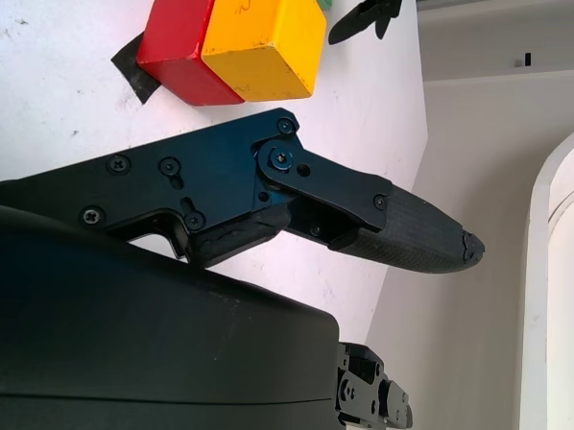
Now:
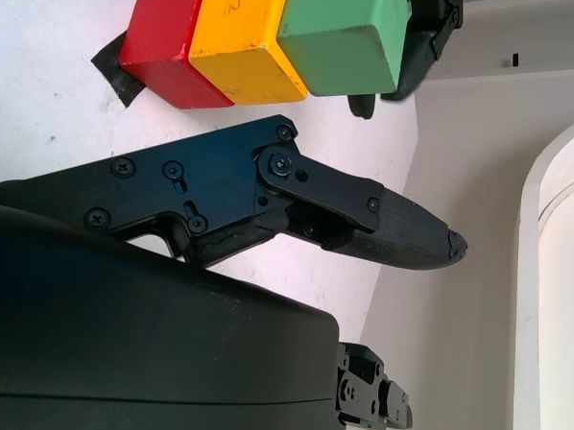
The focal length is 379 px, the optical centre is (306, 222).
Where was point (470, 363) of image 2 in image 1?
[478, 362]
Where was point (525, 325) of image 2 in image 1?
[533, 324]
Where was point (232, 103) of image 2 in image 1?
[242, 100]
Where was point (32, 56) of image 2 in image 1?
[58, 55]
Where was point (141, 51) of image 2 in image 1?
[157, 50]
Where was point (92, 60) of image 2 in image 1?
[112, 60]
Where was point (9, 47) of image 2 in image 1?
[38, 47]
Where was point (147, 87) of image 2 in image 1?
[162, 85]
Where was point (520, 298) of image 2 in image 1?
[528, 296]
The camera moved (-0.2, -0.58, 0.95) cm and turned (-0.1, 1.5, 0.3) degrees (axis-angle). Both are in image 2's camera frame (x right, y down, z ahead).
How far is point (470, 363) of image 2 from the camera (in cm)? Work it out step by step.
Same point in image 1: (478, 362)
Lens distortion: small
With the camera's turn undone = (478, 362) rotated by (0.1, -1.5, -0.3) degrees = (467, 359)
Shift in y = 359 - 363 = -4 px, too small to triangulate
Estimated depth ≈ 80.6 cm
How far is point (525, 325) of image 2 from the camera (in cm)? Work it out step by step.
Same point in image 1: (533, 324)
Lens distortion: small
With the camera's turn undone = (533, 324) rotated by (0.1, -1.5, -0.3) degrees = (520, 321)
Shift in x = 520 - 525 = -5 px, too small to triangulate
Estimated depth ≈ 64.2 cm
